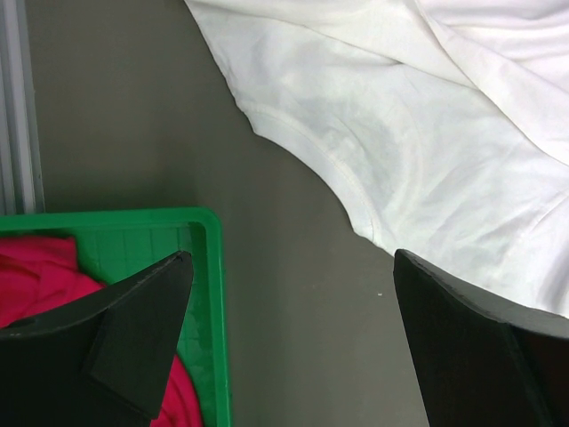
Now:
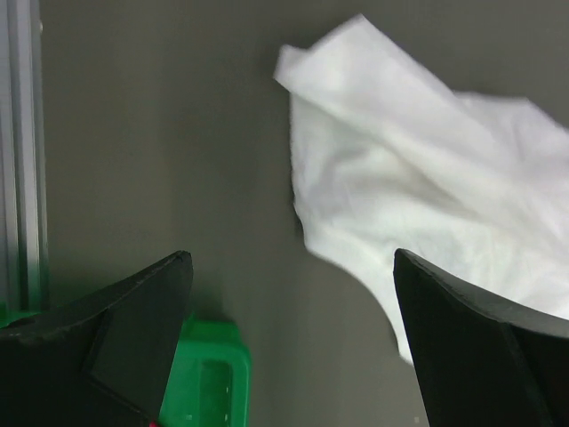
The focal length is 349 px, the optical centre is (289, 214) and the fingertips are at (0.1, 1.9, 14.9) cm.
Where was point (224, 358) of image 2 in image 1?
[198, 219]
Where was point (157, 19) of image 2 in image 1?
out of view
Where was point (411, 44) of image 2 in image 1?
out of view
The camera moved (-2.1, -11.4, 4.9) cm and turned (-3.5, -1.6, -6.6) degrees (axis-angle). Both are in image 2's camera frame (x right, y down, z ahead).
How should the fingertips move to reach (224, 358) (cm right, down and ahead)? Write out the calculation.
Same point in image 1: (198, 219)
Lens distortion: small
With the camera's turn undone = (198, 219) rotated by (3.5, 1.6, 6.6) degrees = (209, 188)
Shift in y = 188 - 358 = -170 px
Pixels from centre = 188 - 214 = -26 px
Depth = (focal length * move down - pixels from centre * move ahead) / shift = (349 * (-11.4) - (-26) * 4.9) / (-170) = (-3978.6 - (-127.4)) / (-170) = -3851.2 / (-170) = 22.7 cm
Right of the camera ~ -4.2 cm
Down from the camera ~ 9.5 cm
Offset = (right, down, depth) - fingertips = (-4.2, 9.5, 22.7) - (0.1, 1.9, 14.9) = (-4.3, 7.6, 7.8) cm
Is that point where the fingertips would close? no
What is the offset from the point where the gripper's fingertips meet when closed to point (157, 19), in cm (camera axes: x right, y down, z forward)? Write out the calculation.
Same point in image 1: out of view, so can't triangulate
Estimated depth ~ 24.8 cm
Right of the camera ~ -9.5 cm
Down from the camera ~ -14.1 cm
Offset = (right, down, depth) - fingertips = (-9.5, -14.1, 24.8) - (0.1, 1.9, 14.9) = (-9.6, -16.0, 9.9) cm
Is that point where the fingertips would close? no
